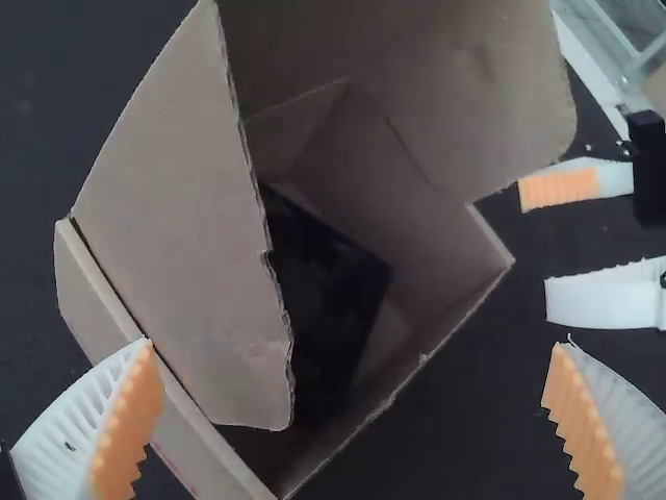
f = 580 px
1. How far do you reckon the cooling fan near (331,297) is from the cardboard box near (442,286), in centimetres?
About 6.2 centimetres apart.
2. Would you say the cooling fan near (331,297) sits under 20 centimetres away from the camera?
nope
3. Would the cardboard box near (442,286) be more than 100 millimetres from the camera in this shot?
yep
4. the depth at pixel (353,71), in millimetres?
About 272 millimetres from the camera.
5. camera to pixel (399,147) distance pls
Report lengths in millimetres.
It's 285 millimetres away.
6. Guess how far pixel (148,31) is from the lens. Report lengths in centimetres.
35.0 centimetres.
